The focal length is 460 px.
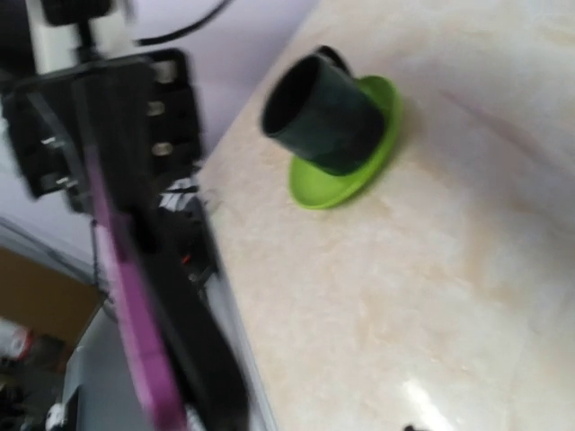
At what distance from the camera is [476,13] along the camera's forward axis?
382 mm

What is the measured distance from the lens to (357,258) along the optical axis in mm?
373

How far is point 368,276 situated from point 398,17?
1.021 ft

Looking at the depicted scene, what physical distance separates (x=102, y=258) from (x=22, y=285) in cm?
78.7

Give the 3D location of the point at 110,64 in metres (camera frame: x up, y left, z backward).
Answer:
(0.070, 0.080, -0.199)

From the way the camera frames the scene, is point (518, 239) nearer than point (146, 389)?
No

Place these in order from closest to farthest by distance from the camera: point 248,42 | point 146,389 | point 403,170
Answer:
point 146,389
point 403,170
point 248,42

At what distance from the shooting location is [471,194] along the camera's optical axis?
0.31 m

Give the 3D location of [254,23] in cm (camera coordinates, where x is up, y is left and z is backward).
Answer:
(32.5, 4.8, -74.1)

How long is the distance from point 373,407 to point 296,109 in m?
0.28

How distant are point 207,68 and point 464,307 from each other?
24.36 inches

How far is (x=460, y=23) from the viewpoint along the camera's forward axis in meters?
0.40

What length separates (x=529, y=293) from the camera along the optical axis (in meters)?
0.24

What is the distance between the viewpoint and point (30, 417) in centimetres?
277.9

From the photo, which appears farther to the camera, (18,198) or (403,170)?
(18,198)

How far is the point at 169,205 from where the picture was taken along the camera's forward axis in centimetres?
81.2

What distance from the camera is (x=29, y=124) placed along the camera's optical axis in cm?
20.3

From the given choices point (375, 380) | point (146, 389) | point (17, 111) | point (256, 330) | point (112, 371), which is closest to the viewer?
point (146, 389)

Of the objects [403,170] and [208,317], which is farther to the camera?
[403,170]

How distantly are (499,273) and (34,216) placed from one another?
78.7cm

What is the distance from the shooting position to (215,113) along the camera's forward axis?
79.6 cm

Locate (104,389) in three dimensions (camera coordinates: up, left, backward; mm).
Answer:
(-280, 289, -686)
